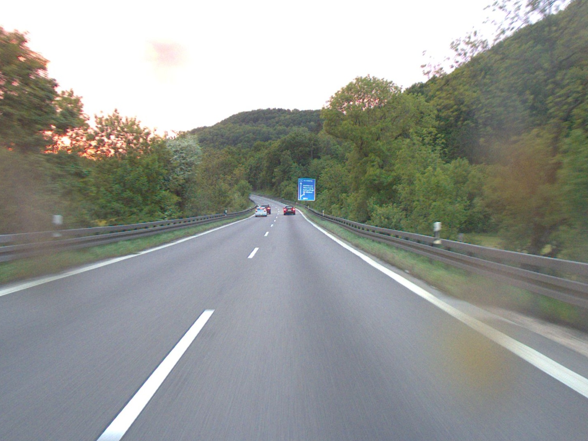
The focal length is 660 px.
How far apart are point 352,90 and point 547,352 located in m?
73.2

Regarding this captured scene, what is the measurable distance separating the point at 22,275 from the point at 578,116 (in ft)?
94.8

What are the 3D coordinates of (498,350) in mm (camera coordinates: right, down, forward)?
(2375, 1434, 7606)

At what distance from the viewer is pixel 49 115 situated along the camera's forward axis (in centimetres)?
3185

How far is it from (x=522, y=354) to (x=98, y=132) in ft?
173

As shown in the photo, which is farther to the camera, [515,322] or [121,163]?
[121,163]

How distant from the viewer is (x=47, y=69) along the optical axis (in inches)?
1121

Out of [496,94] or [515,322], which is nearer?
[515,322]

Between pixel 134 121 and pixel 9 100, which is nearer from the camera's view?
pixel 9 100

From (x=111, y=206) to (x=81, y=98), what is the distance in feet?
35.4

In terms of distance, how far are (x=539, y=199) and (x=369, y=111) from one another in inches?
2001

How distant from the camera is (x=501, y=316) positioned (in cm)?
1040

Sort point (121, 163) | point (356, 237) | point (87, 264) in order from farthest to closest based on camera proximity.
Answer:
point (121, 163) → point (356, 237) → point (87, 264)

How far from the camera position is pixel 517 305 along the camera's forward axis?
40.1ft

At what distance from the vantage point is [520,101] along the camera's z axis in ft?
128

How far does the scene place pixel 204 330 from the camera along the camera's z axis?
8.66 metres

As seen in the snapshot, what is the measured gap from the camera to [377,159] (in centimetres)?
7474

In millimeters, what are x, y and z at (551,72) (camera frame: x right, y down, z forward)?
(14411, -7905, 36495)

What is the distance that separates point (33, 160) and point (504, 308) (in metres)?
22.3

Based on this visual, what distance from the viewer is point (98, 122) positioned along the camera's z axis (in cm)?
5508

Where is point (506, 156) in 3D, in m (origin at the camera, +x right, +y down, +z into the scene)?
(11.92, -3.42, 36.68)

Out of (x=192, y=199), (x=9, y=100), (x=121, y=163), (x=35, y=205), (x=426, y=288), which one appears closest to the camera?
(x=426, y=288)

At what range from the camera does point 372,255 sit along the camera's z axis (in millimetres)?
24265
